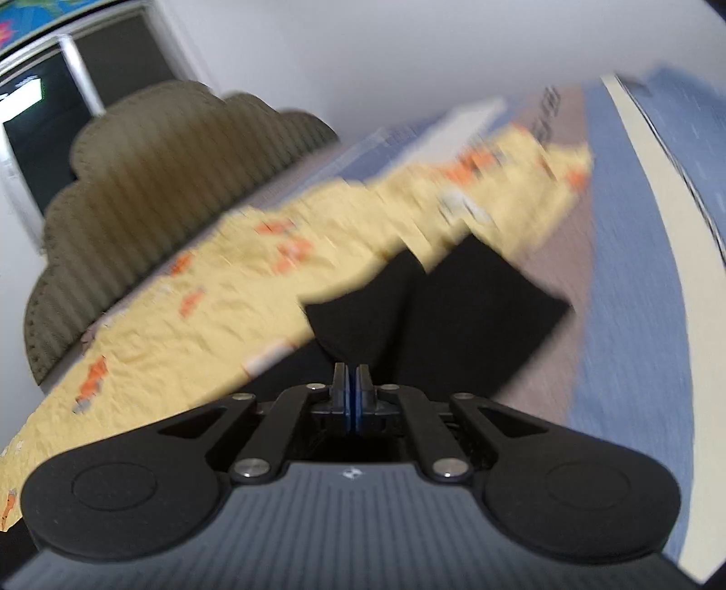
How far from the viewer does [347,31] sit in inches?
60.54

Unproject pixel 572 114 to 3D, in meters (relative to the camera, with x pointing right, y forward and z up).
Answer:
(0.526, 0.604, 0.426)

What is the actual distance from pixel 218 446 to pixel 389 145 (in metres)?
1.168

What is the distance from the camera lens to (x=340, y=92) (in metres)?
1.891

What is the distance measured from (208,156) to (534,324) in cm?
166.7

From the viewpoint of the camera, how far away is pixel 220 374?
1.059 ft

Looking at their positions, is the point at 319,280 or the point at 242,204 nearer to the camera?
the point at 319,280

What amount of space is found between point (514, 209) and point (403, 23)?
1.667m

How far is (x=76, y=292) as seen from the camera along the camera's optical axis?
1.058 m

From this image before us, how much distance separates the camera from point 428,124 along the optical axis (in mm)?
1145

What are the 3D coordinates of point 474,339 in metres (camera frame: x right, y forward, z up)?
(0.090, 0.238, -0.035)

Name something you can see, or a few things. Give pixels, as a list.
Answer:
- dark window (41, 118)

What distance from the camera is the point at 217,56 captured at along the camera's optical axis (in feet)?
4.909

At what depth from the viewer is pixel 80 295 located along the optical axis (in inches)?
42.26

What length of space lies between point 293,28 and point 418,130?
141.4 cm

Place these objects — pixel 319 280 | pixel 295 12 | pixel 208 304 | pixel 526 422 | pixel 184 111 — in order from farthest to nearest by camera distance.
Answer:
pixel 295 12 > pixel 184 111 > pixel 208 304 > pixel 319 280 > pixel 526 422

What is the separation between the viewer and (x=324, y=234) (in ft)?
1.766

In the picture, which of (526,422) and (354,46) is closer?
(526,422)
